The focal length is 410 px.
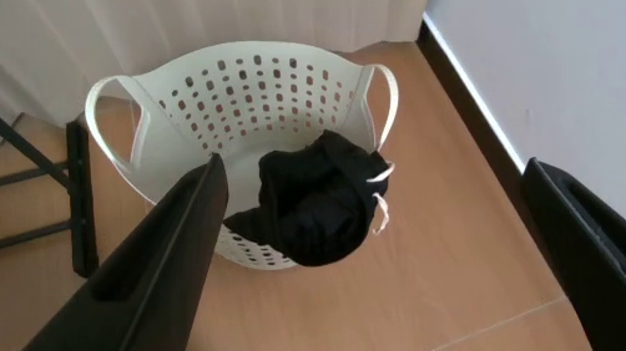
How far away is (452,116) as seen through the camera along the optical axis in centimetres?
108.6

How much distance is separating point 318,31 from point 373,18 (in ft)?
0.499

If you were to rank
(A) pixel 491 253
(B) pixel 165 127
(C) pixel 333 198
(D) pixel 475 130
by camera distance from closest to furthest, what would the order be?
(C) pixel 333 198, (B) pixel 165 127, (A) pixel 491 253, (D) pixel 475 130

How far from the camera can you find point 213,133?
91.5 centimetres

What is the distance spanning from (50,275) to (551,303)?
1.088m

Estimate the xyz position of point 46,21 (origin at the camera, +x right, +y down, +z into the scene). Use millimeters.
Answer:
(-555, -322, 910)

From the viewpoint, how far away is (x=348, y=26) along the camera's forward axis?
1110 millimetres

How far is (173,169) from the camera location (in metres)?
0.813

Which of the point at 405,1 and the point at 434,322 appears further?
the point at 405,1

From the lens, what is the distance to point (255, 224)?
58.4cm

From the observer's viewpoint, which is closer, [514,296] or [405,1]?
[514,296]

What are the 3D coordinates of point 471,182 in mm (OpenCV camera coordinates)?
(395, 17, 987)

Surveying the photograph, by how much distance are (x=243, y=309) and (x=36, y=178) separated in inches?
23.97

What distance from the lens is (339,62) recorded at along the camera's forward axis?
75.1 cm

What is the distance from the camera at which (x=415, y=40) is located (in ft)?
3.970

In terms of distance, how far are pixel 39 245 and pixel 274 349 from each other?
0.576m

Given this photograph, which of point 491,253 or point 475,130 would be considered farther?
point 475,130

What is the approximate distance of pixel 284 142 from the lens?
3.309 feet

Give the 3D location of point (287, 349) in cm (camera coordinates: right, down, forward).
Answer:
(-5.0, 34.8, 80.9)

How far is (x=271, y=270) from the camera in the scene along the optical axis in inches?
34.99

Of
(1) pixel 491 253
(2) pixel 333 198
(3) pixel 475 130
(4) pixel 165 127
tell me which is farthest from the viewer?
(3) pixel 475 130

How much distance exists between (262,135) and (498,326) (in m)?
0.681

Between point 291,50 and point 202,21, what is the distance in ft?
0.882
